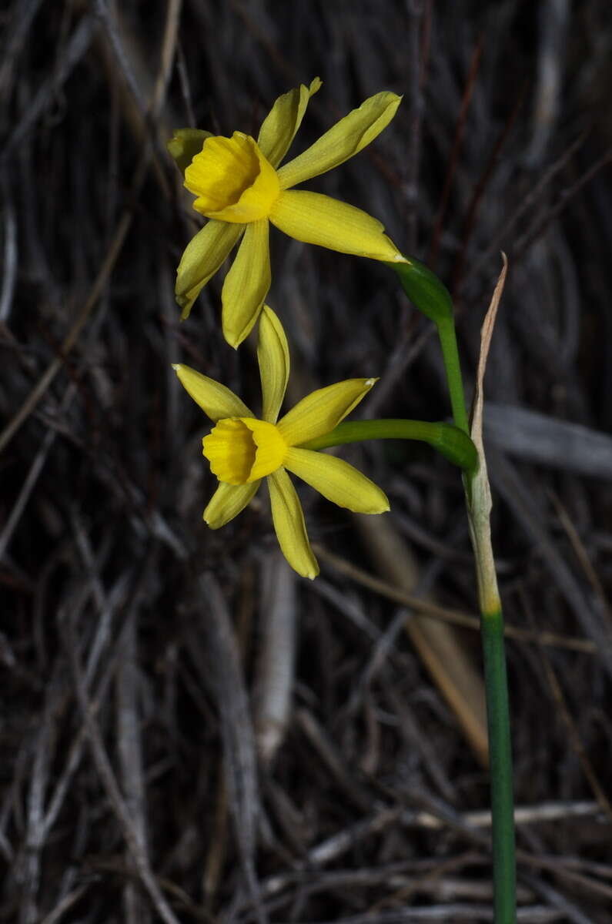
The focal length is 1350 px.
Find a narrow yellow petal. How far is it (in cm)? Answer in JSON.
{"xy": [332, 225], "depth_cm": 11.6}
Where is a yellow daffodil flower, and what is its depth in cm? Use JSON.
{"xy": [279, 447], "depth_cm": 12.2}
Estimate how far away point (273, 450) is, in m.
0.122
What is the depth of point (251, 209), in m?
0.120
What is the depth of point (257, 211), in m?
0.120
